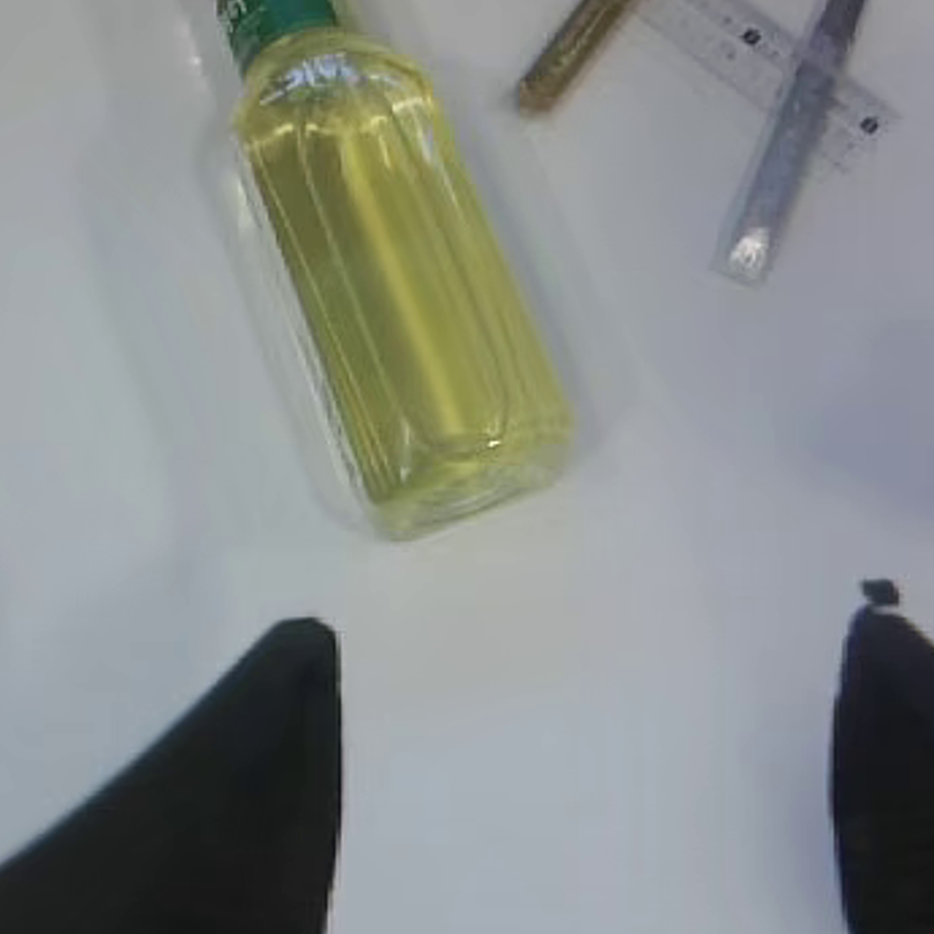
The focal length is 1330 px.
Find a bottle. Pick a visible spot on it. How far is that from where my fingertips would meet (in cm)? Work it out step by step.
Where the fingertips would meet: pixel (590, 707), depth ≈ 12.0 cm
Bottle: pixel (439, 385), depth ≈ 35.2 cm
Ahead = object depth - fingertip depth = 35.2 - 12.0 = 23.2 cm
Right of the fingertips ≈ -3.5 cm
Down from the fingertips ≈ -2.4 cm
Distance = √(ahead² + right² + down²) = √(23.2² + (-3.5)² + (-2.4)²) = 23.6 cm
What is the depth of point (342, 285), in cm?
36.2
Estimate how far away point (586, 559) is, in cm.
39.4
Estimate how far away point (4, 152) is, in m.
0.43
